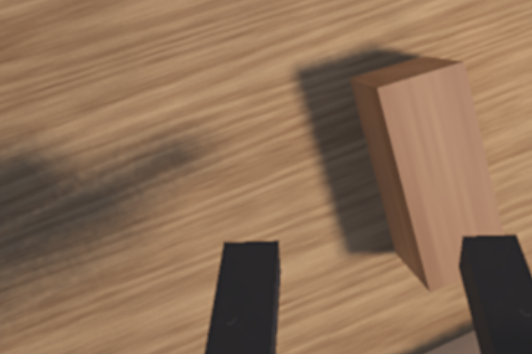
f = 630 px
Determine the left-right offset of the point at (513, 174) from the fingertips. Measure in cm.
Right 7 cm

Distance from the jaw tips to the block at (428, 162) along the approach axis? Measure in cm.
6 cm

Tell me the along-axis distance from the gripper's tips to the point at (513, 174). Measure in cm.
9 cm

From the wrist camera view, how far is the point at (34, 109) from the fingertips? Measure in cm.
13 cm

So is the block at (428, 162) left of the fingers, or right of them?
Right

